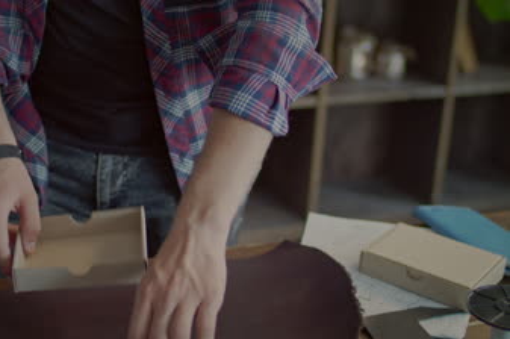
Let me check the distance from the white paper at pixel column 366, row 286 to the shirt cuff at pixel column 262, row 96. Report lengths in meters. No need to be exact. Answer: About 0.26m, straight-line.
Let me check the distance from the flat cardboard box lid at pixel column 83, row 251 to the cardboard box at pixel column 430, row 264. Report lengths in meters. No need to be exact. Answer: About 0.35m, straight-line.
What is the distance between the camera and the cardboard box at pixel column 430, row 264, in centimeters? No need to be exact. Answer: It's 121cm away.
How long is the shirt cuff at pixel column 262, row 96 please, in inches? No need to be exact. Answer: Around 4in long.
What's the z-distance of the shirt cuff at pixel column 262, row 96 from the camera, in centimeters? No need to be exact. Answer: The camera is 107cm from the shirt cuff at pixel column 262, row 96.
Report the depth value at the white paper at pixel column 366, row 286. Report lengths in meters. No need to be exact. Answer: The white paper at pixel column 366, row 286 sits about 1.22m away.
